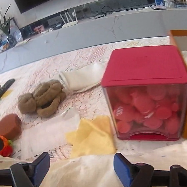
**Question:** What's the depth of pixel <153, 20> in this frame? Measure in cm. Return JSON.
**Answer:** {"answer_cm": 152.6}

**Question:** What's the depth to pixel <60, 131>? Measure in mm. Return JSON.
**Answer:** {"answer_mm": 329}

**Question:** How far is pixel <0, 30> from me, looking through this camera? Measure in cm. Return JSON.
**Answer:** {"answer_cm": 205.5}

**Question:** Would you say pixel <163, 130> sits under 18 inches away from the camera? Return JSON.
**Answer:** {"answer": true}

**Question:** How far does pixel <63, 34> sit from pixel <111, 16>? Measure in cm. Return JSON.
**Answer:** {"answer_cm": 57.8}

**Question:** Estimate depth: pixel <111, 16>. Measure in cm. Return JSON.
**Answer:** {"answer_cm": 159.4}

